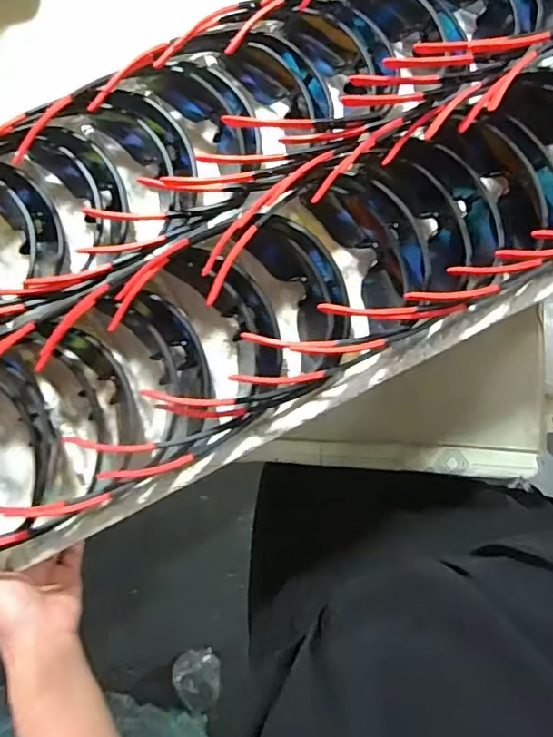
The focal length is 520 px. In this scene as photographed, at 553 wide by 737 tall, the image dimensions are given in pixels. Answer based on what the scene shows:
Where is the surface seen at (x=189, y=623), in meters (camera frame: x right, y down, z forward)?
(-0.206, 0.547, 1.360)

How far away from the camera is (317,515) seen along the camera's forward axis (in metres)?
0.740

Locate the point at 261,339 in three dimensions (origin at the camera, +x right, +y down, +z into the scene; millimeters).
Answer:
(-13, -31, 409)

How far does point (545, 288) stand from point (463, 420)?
149 millimetres

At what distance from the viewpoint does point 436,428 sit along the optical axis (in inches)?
20.13

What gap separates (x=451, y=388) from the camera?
1.651 feet

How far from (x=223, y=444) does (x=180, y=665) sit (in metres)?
1.068

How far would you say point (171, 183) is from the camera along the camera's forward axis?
39.2 centimetres

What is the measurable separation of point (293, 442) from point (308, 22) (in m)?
0.404

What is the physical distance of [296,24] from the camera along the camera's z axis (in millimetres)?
451

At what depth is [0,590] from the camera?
0.421 meters

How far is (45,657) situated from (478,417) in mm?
392

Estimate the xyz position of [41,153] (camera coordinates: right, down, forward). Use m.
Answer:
(-0.222, -0.206, 0.447)

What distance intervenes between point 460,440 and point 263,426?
0.638ft

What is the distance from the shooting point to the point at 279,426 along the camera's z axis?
0.434 metres

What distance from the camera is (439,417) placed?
20.04 inches

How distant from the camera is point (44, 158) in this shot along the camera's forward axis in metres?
0.451
